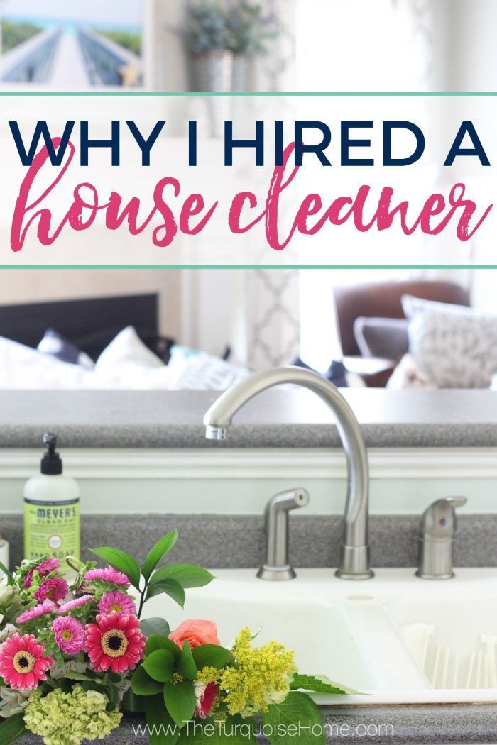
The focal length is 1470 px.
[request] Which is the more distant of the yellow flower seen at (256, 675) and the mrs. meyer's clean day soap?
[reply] the mrs. meyer's clean day soap
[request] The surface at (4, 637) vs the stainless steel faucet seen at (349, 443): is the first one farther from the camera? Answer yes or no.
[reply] no
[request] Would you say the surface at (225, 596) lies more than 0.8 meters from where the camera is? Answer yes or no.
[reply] yes
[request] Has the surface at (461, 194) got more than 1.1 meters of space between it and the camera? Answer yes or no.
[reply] yes
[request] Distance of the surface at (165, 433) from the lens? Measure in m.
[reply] ~1.85 meters
